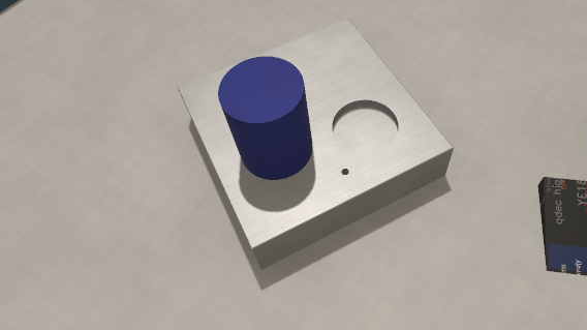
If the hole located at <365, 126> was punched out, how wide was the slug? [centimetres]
4.0

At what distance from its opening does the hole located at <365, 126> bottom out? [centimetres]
0.6

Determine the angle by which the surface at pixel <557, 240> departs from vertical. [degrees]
78

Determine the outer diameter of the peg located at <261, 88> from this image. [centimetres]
4.3

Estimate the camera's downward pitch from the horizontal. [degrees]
58

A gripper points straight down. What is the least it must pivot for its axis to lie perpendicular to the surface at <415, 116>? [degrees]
0

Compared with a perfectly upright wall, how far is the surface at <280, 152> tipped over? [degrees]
0

